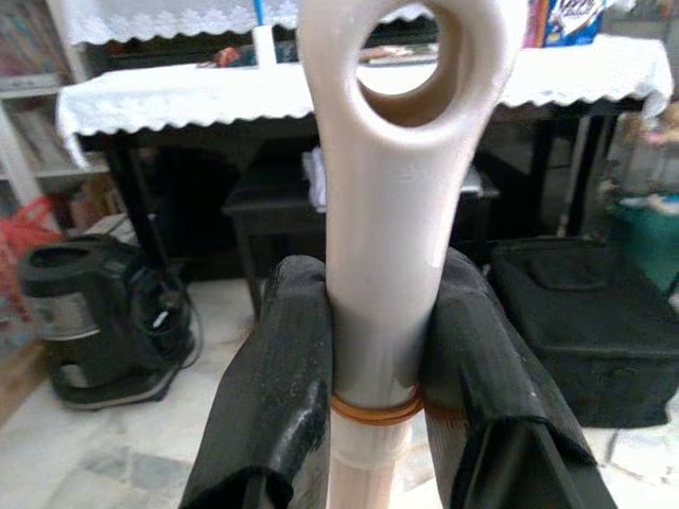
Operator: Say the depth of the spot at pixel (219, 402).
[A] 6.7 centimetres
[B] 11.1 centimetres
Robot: A
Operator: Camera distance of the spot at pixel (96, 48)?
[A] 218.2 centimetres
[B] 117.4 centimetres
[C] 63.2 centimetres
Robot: B
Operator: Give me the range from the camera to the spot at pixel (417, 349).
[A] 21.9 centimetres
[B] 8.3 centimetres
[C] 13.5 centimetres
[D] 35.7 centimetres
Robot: B
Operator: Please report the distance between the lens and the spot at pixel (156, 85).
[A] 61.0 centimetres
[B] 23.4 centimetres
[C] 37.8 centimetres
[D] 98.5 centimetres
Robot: D
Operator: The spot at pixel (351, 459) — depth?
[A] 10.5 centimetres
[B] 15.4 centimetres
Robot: A
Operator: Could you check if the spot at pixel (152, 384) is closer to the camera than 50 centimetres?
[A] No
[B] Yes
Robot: A
